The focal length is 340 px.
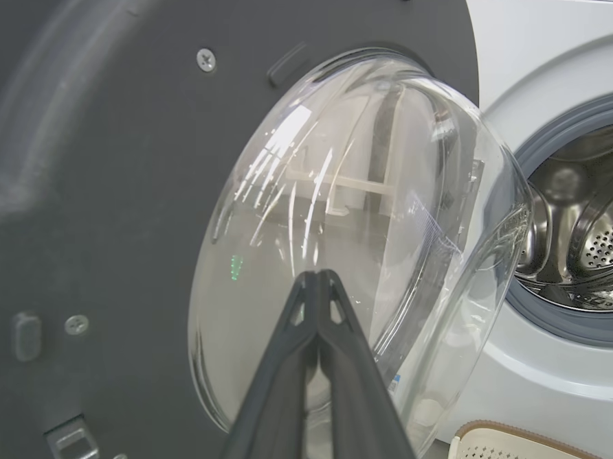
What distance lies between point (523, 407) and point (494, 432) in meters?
0.058

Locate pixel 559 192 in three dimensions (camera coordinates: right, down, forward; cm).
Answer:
(50.3, -7.3, 63.8)

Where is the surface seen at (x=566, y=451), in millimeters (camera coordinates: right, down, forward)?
(372, 321, 458)

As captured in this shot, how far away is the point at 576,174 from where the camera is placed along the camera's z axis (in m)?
0.611

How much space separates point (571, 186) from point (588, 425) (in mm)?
417

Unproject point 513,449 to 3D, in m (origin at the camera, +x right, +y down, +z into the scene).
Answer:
(0.308, 0.331, 0.488)

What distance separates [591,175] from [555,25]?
1.350ft

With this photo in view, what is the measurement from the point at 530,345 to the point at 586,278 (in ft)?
1.075

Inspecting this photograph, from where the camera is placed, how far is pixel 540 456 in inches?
18.68

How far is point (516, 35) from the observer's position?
337 mm

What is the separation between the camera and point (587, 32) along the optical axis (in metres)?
0.311

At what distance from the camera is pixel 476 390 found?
0.512 meters

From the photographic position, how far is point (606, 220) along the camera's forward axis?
0.617 metres

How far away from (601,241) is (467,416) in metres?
0.442

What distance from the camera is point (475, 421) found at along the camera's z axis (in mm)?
492

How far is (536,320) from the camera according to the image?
1.488 feet

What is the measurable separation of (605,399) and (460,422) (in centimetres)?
21.0

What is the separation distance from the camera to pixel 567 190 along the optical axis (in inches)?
24.73
